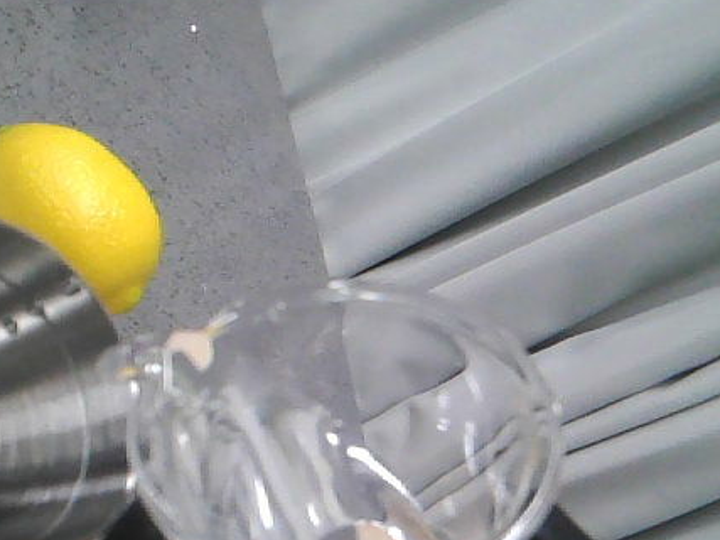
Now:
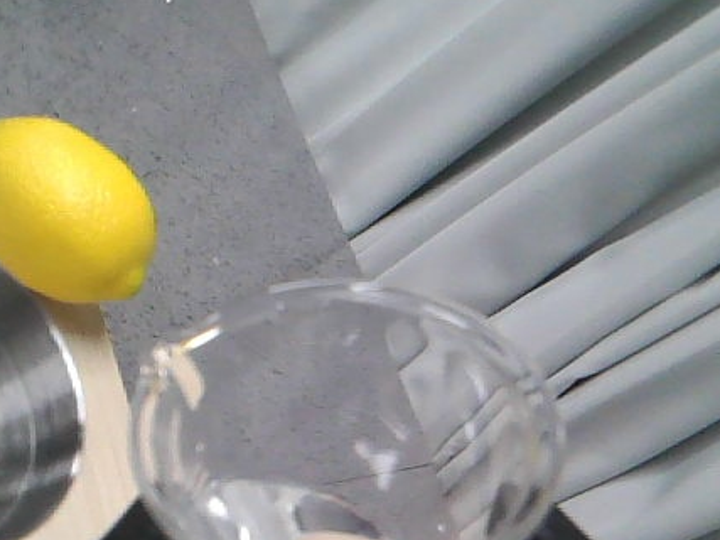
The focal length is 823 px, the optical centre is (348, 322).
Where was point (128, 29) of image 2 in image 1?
[153, 51]
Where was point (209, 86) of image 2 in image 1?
[221, 118]
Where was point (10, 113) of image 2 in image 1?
[31, 116]
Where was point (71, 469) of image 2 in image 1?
moved
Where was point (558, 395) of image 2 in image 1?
hidden
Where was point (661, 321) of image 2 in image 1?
[624, 413]
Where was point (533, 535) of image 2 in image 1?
on the gripper
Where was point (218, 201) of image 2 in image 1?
[214, 230]
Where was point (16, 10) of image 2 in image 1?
[49, 17]
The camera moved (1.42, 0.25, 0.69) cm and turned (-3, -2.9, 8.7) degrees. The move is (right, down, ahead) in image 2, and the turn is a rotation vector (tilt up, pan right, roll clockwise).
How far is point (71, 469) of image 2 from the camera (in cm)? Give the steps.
Match in image 1: it moved, so can't triangulate
Estimated depth ~ 13.0 cm
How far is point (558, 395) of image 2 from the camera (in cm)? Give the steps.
Match in image 1: hidden, so can't triangulate
Estimated depth ~ 59.1 cm
